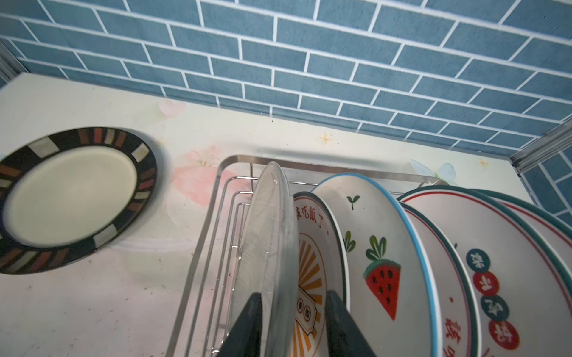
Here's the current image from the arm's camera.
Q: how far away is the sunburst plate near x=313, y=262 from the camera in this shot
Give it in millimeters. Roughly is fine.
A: 185 mm
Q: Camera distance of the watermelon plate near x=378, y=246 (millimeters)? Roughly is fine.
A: 155 mm
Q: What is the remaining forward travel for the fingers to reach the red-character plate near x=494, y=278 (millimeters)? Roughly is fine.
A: 51 mm
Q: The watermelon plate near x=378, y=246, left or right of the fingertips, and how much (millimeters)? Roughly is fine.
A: 69 mm to the right
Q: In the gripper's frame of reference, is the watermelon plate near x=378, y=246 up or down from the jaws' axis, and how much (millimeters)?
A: 21 mm down
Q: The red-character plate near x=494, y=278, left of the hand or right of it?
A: right
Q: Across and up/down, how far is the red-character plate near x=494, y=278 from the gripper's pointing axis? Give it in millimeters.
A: 167 mm to the right, 47 mm down
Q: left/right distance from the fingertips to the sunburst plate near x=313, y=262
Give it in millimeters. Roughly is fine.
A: 22 mm to the right
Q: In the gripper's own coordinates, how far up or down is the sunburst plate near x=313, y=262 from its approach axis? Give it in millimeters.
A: 54 mm down
